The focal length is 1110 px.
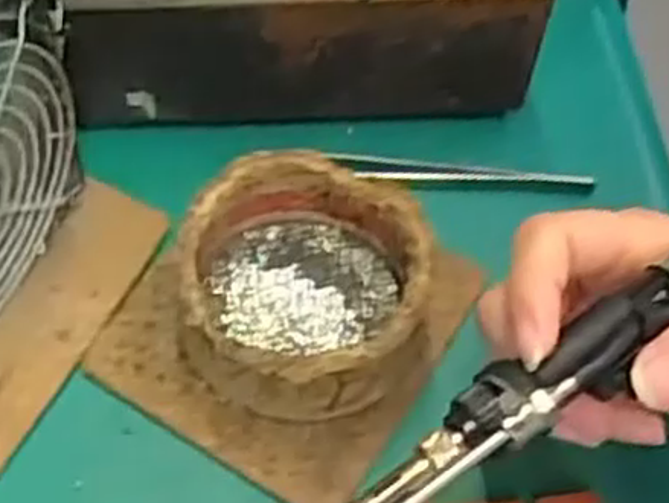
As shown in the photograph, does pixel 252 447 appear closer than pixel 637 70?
Yes

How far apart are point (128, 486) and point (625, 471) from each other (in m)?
0.155

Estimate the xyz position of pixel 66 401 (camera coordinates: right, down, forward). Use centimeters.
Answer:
(-8.9, 5.0, 36.4)

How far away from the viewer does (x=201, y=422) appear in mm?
364

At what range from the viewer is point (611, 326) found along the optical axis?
30.8cm

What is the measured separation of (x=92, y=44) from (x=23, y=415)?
132 millimetres

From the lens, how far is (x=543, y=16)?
39.7cm

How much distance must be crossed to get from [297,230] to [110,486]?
0.114 metres

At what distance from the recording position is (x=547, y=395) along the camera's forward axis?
0.938ft

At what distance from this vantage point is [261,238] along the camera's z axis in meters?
0.402

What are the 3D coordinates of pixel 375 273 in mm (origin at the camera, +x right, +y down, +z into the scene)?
(14, 8, 398)

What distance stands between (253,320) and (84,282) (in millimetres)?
63

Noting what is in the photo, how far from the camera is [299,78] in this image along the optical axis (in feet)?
1.348

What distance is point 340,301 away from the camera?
38.7cm

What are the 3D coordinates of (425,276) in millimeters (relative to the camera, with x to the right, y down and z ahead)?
(28, 8, 356)

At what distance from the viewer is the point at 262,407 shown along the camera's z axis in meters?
0.364

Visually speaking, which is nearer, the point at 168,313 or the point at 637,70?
the point at 168,313

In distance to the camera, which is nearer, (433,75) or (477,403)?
(477,403)

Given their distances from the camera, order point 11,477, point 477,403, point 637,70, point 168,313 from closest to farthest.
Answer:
point 477,403 → point 11,477 → point 168,313 → point 637,70

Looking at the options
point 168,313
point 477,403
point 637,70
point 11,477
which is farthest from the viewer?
point 637,70

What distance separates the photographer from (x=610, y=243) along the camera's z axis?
323mm

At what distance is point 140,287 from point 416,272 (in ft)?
0.324

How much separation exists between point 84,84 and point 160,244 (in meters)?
0.067
